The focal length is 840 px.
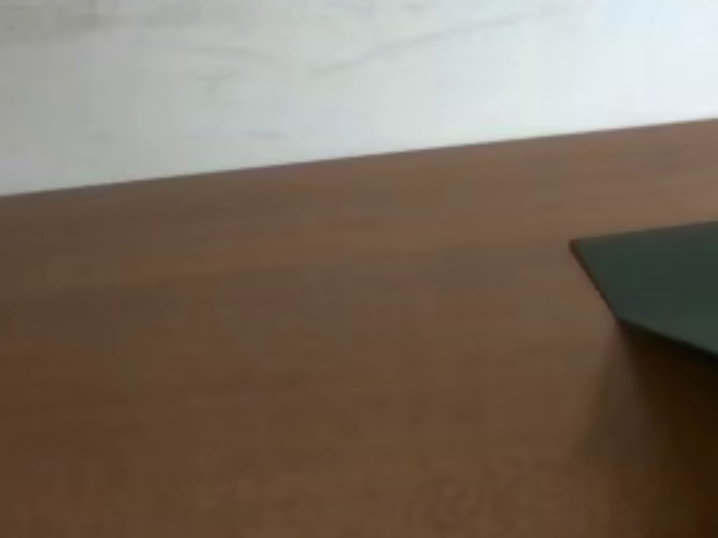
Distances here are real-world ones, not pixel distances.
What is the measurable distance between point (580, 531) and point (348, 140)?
389 millimetres

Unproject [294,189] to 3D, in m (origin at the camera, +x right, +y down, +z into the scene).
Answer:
(-0.046, -0.057, 0.596)

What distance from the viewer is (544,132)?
642mm

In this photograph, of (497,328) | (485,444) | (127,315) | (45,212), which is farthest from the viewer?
(45,212)

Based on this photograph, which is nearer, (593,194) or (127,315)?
(127,315)

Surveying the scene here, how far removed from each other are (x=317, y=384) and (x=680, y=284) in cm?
20.3

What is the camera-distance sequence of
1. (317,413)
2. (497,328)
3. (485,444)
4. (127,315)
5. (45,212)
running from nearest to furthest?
(485,444) → (317,413) → (497,328) → (127,315) → (45,212)

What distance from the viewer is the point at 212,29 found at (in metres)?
0.58

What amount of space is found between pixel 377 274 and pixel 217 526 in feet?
0.65

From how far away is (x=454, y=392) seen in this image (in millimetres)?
385

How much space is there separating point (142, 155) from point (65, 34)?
0.332ft

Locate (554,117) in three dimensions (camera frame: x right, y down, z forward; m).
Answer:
(0.149, -0.116, 0.637)

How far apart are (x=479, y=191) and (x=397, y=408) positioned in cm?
22.9

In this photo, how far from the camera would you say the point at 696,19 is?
606 mm

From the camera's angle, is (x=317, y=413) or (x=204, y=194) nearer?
(x=317, y=413)

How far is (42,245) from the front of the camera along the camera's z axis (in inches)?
21.69

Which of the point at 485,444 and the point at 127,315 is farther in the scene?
the point at 127,315

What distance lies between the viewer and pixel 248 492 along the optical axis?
13.40 inches

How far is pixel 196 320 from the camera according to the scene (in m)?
0.46

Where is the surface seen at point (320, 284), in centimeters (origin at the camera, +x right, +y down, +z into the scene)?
(-2.2, 0.9, 47.8)

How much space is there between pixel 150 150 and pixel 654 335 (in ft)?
1.29

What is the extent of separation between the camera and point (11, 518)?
0.34 metres

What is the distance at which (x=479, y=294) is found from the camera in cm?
45.6
